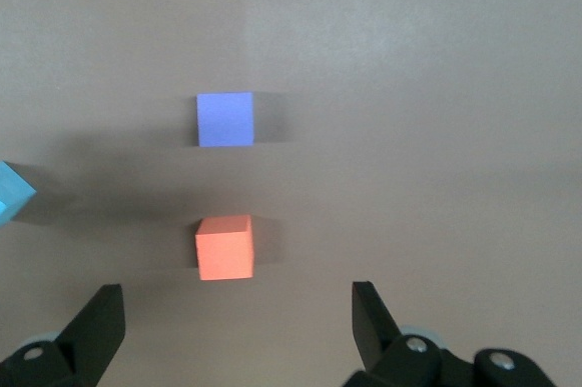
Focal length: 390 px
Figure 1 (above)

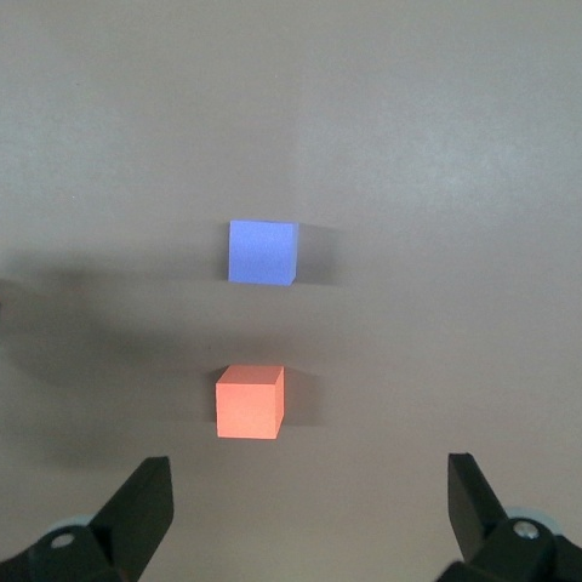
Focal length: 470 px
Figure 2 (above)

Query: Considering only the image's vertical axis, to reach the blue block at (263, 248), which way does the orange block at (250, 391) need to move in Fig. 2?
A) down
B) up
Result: B
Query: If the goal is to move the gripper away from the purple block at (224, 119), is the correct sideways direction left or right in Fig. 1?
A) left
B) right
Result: B
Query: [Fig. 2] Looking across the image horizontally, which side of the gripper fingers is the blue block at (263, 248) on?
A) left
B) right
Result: A
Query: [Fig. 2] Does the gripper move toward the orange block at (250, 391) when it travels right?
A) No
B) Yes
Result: A
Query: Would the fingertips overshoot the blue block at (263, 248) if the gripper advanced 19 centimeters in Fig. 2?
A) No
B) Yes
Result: A
